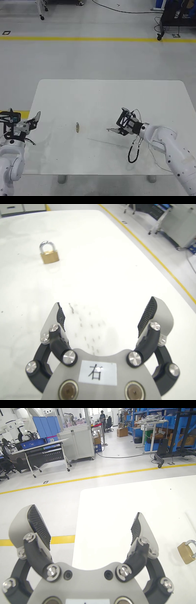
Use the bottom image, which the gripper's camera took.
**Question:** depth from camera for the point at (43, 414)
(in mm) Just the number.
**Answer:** 3804

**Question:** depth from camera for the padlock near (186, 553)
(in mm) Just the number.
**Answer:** 232

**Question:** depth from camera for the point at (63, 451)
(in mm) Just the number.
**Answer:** 2178

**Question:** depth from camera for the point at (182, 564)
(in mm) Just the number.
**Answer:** 235

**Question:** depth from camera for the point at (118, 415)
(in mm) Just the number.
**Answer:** 5095

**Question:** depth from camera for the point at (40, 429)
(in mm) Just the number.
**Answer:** 2919

